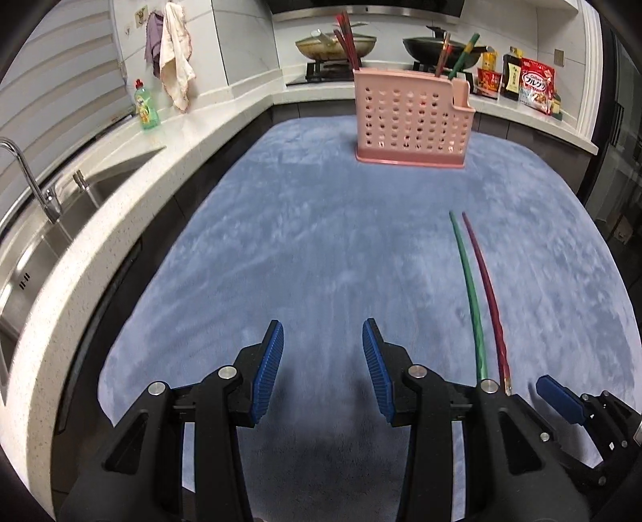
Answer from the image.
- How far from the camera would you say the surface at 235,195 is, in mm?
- Its depth is about 328 mm.
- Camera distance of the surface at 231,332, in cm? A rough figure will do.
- Its depth is about 19 cm.
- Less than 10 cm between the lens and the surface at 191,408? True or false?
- True
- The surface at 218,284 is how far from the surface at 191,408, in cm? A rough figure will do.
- Just about 18 cm.
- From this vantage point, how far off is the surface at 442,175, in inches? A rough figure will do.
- 13 in, roughly.
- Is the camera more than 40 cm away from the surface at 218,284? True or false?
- False
